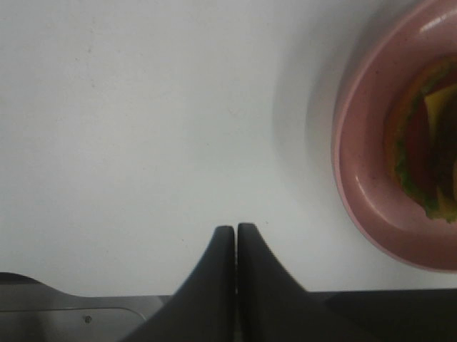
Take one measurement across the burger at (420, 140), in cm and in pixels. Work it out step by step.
Physical span: about 8.9 cm
Endpoints: (420, 72), (420, 205)
Apparent span = 205 - 72 = 133 px
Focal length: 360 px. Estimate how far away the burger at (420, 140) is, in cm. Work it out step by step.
Depth = focal length * physical span / apparent span = 360 * 8.9 / 133 = 24.1 cm
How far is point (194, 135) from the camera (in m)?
0.24
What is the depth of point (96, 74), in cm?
22.7
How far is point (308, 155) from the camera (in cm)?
25.2
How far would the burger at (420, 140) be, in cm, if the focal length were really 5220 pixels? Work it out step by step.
Depth = focal length * physical span / apparent span = 5220 * 8.9 / 133 = 349.3 cm
